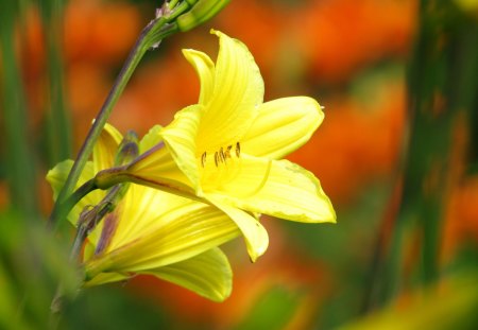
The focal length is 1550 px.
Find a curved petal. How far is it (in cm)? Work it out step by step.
Location: (278, 191)
Endpoints: (218, 186), (331, 206)
Size in the image = sqrt((331 - 218)^2 + (206 - 186)^2) = 115 px
Actual size ≈ 5.6 cm
Distance from the camera = focal length * actual size / size in the image = 1550 * 5.6 / 115 = 75.5 cm
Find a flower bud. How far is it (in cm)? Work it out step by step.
Location: (127, 149)
Endpoints: (118, 166), (135, 133)
Size in the image = sqrt((135 - 118)^2 + (166 - 133)^2) = 37 px
Actual size ≈ 1.8 cm
Distance from the camera = focal length * actual size / size in the image = 1550 * 1.8 / 37 = 75.4 cm
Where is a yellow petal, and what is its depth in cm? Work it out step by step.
Location: (160, 231)
Endpoints: (86, 263), (226, 215)
Size in the image = sqrt((226 - 86)^2 + (263 - 215)^2) = 148 px
Actual size ≈ 7.3 cm
Distance from the camera = focal length * actual size / size in the image = 1550 * 7.3 / 148 = 76.5 cm
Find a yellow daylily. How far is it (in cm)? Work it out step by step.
Location: (237, 148)
Endpoints: (184, 50), (307, 222)
Size in the image = sqrt((307 - 184)^2 + (222 - 50)^2) = 211 px
Actual size ≈ 10.3 cm
Distance from the camera = focal length * actual size / size in the image = 1550 * 10.3 / 211 = 75.7 cm
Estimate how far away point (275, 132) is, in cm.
77.6
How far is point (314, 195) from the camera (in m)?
0.752
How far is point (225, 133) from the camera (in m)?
0.773
